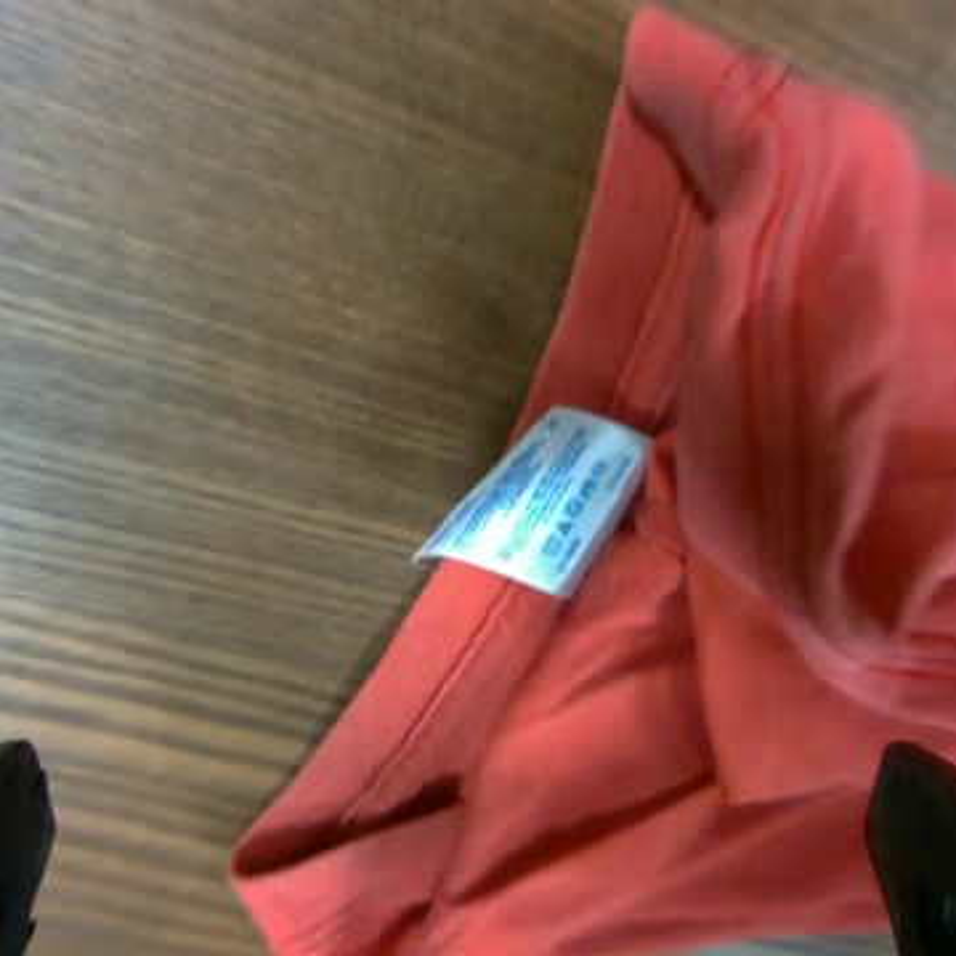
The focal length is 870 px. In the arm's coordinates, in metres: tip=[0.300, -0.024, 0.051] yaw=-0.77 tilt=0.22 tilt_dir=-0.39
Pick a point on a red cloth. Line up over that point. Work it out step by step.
Red cloth: at (628, 819)
Going straight down, the gripper lands at: (387, 536)
Offset right in the image ~ 0.044 m
Offset up in the image ~ -0.059 m
Image right, in the arm's axes = (cos(yaw), sin(yaw)) = (cos(-0.77), sin(-0.77)) = (0.718, -0.696)
Image up, in the arm's axes = (-sin(yaw), cos(yaw)) = (0.696, 0.718)
Move = offset right * image right + offset up * image up = 0.044 * (0.718, -0.696) + (-0.059) * (0.696, 0.718) = (-0.009, -0.073) m
Goal = tip + move = (0.300, -0.024) + (-0.009, -0.073) = (0.291, -0.097) m
Distance to move = sqrt((-0.009)**2 + (-0.073)**2) = 0.074 m
Lined up to begin with (within 0.02 m)? 0.074 >= 0.02, so no
